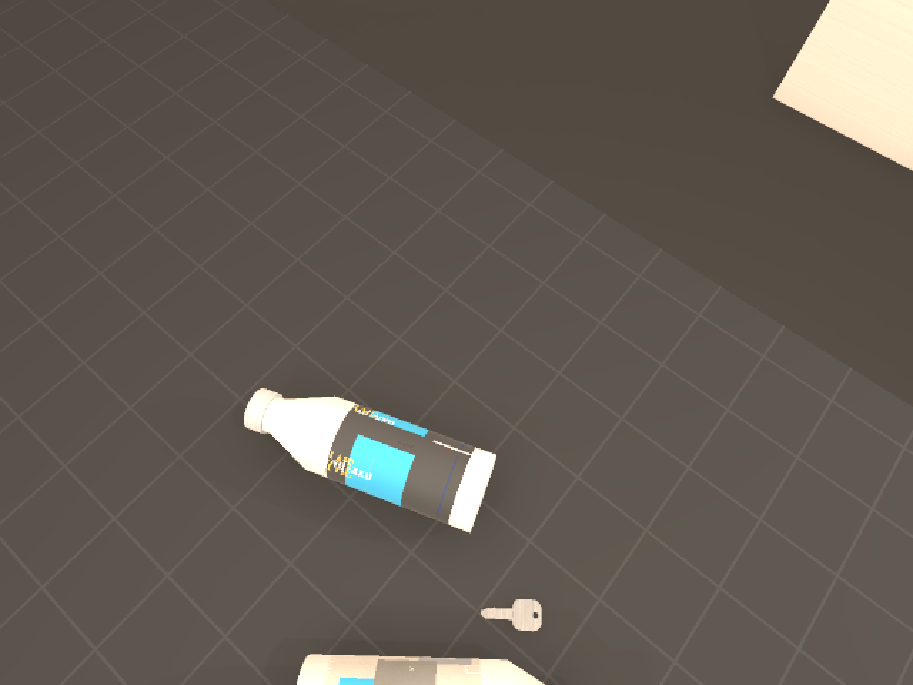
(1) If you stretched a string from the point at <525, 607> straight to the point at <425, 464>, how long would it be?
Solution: Roughly 4.6 inches.
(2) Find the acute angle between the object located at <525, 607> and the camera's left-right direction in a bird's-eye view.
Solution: Roughly 3 deg.
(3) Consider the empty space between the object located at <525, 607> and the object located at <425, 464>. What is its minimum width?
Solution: Roughly 2.0 inches.
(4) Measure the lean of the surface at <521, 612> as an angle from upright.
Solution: Roughly 90 deg.
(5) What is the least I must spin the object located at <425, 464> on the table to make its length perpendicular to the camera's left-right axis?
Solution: Roughly 71 deg.
